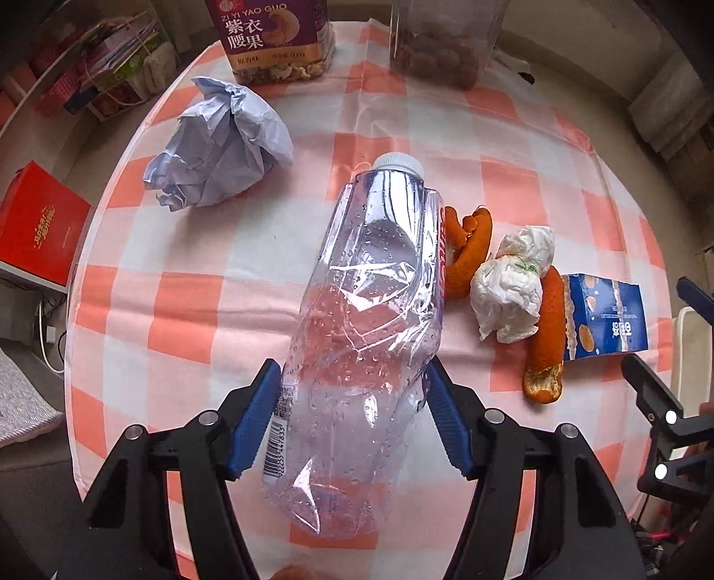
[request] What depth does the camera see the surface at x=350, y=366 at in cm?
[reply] 10.1 centimeters.
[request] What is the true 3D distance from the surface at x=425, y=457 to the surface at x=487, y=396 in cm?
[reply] 5.0 centimeters.
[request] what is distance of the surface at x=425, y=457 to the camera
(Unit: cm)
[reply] 13.1 centimeters.
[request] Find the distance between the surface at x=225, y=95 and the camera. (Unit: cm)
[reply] 11.4 centimeters.
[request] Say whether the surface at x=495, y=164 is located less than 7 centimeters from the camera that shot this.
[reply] Nope.
